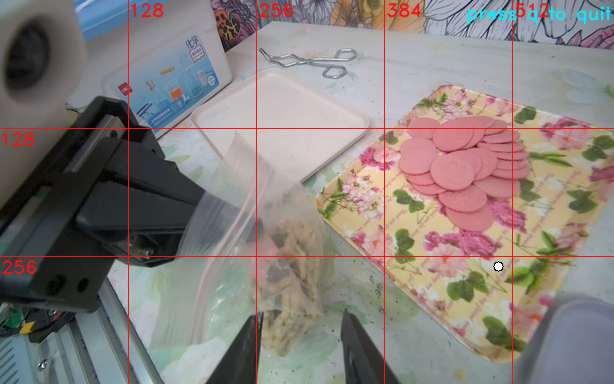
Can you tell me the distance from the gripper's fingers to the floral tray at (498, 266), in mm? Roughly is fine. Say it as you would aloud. Two hundred fourteen millimetres.
